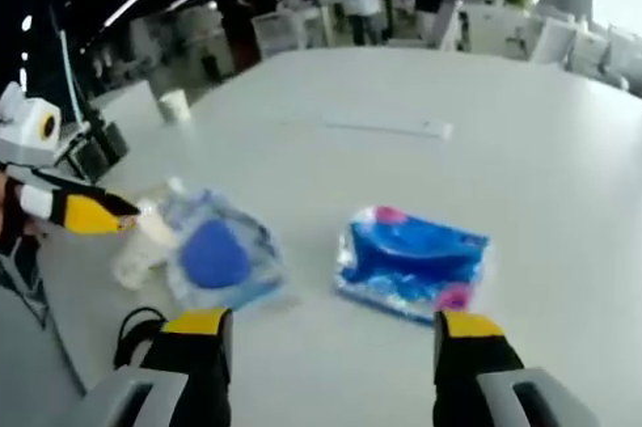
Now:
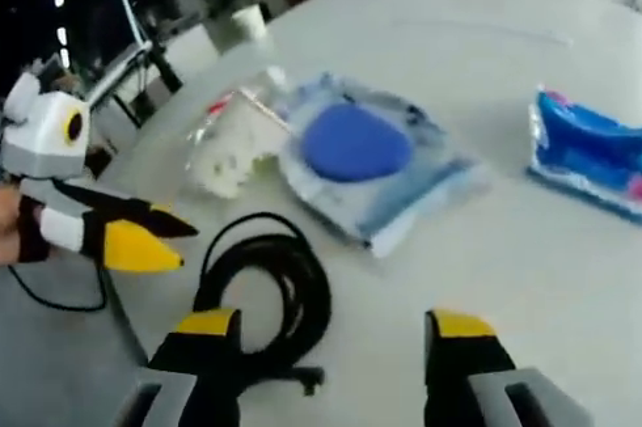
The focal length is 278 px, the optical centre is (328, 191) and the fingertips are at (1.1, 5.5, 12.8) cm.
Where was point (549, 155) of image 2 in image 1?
[357, 274]
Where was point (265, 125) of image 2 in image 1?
[161, 234]
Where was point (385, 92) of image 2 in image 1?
[246, 214]
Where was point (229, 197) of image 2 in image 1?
[135, 289]
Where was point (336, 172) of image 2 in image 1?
[198, 281]
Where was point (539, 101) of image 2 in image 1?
[351, 229]
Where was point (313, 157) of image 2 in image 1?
[188, 266]
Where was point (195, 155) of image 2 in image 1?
[114, 257]
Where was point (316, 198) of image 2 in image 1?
[183, 299]
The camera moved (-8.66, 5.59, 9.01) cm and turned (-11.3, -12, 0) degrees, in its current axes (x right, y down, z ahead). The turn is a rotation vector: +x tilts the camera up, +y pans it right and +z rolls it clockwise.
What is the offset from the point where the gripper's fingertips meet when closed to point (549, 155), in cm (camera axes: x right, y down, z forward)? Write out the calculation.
In image 1: (357, 274)
Lens distortion: too large to triangulate
Depth by eye ≈ 15.8 cm
Right of the camera ≈ 16.5 cm
Down from the camera ≈ -2.7 cm
Offset = (right, down, depth) − fingertips = (16.5, -2.7, 15.8) − (1.1, 5.5, 12.8) = (15.4, -8.2, 3.0) cm
Would the fingertips close on that exact spot? no
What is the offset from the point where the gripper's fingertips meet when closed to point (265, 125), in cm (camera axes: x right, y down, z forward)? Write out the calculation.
In image 1: (161, 234)
Lens distortion: too large to triangulate
Depth by eye ≈ 20.5 cm
Right of the camera ≈ -4.9 cm
Down from the camera ≈ -5.1 cm
Offset = (right, down, depth) − fingertips = (-4.9, -5.1, 20.5) − (1.1, 5.5, 12.8) = (-6.0, -10.6, 7.7) cm
Would the fingertips close on that exact spot? no
